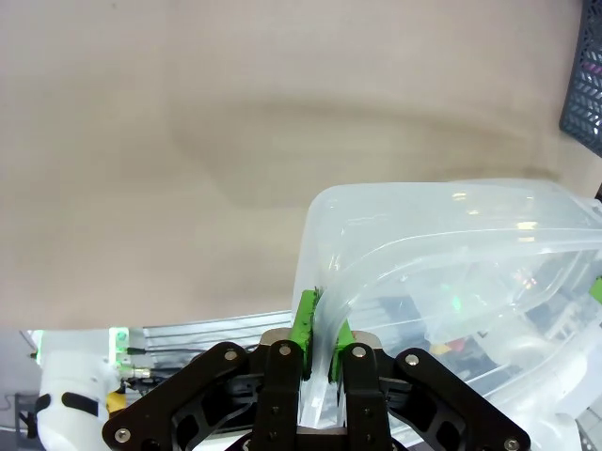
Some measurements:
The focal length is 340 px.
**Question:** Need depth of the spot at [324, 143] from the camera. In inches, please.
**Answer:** 11.9 inches

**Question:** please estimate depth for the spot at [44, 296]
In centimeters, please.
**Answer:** 29.8 centimeters

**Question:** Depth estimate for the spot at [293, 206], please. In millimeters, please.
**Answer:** 334 millimeters

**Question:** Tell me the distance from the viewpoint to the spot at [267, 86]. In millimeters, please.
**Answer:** 258 millimeters

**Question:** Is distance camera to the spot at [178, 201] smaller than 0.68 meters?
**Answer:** yes

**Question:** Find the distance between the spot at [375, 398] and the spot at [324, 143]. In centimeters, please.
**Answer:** 25.2 centimeters

